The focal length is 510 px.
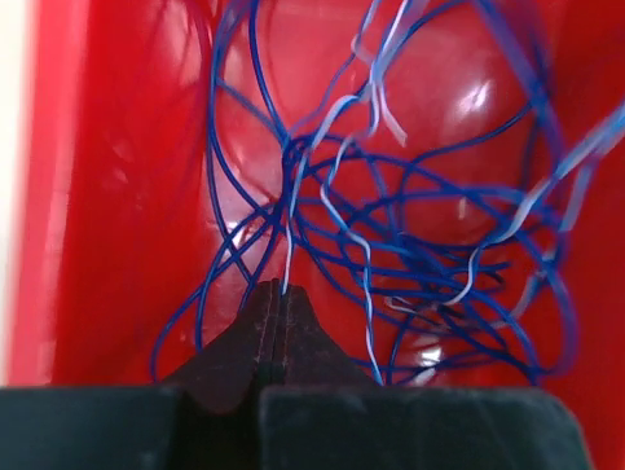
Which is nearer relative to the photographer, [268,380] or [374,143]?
[268,380]

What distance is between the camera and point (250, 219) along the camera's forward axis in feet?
0.505

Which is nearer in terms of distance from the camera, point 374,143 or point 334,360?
point 334,360

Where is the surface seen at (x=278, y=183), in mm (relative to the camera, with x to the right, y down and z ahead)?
(-10, -16, 154)

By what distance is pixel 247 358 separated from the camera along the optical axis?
0.089 metres

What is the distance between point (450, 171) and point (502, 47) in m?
0.039

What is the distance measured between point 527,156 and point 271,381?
0.111 m

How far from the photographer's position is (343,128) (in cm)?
15.2

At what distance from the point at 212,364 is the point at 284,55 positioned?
3.90 inches

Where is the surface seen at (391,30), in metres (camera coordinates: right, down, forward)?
(0.023, -0.060, 0.148)

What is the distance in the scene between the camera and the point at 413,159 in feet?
0.500

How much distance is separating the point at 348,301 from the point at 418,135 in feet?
0.180

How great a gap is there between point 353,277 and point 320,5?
8.1 centimetres

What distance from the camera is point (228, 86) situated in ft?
0.492

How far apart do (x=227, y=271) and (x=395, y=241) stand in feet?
0.173

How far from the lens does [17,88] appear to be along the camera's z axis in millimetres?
152

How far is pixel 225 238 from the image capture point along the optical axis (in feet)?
0.512

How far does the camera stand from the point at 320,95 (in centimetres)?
15.1

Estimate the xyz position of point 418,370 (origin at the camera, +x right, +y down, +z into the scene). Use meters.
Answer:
(0.033, 0.042, 0.158)

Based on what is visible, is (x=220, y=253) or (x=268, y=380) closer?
(x=268, y=380)

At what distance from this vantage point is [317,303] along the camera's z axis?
0.528 feet
